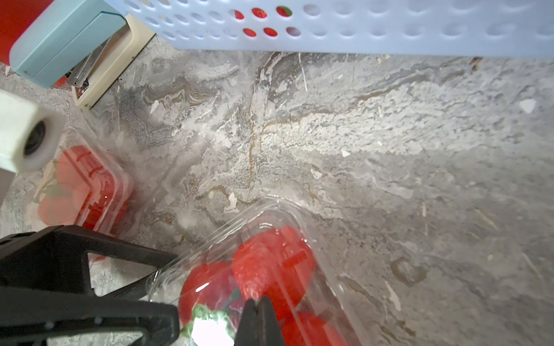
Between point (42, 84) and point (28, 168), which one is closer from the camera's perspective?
point (28, 168)

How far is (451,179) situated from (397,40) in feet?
0.225

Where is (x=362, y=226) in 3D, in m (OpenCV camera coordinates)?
(0.046, 0.027, 0.131)

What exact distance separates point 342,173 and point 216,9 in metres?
0.114

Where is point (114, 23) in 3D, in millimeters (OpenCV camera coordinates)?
(-145, -123, 202)

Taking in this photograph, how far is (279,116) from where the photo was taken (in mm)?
161

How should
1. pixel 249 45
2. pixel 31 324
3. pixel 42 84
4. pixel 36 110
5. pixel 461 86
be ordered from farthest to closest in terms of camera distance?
pixel 42 84, pixel 249 45, pixel 461 86, pixel 36 110, pixel 31 324

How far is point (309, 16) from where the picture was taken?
123 millimetres

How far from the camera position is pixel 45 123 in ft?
0.357

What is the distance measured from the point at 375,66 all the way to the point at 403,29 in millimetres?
27

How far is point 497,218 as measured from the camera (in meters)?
0.112

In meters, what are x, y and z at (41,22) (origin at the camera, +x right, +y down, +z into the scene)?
(-0.202, -0.120, 0.190)

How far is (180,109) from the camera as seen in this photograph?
198 mm

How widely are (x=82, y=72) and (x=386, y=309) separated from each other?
0.315 m

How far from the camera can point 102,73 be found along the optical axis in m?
0.230

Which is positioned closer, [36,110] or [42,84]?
[36,110]

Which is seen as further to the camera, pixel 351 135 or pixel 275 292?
pixel 351 135

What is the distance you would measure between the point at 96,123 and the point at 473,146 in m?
0.317

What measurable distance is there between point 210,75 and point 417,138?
0.497 ft

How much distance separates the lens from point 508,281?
108 millimetres

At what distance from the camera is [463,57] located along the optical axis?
0.127m

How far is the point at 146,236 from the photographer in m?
0.191

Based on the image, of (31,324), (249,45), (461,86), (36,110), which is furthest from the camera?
(249,45)
